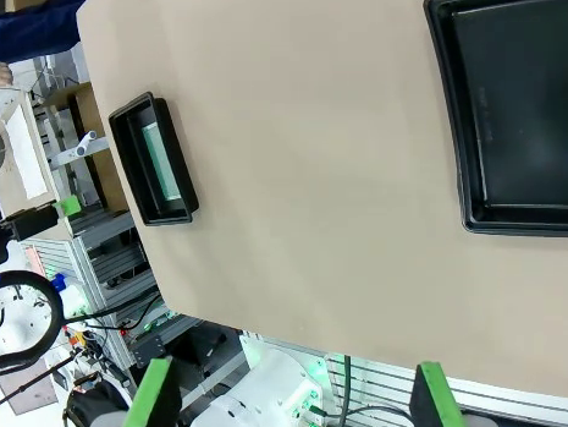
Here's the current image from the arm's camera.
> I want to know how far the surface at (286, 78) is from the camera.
442 mm.
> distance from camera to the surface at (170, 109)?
586 mm.
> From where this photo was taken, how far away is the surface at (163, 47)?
551 mm.
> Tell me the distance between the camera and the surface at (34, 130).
1407 mm.
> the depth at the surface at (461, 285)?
391 mm.
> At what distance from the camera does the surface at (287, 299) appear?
567 mm.
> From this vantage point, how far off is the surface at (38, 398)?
2403 mm.
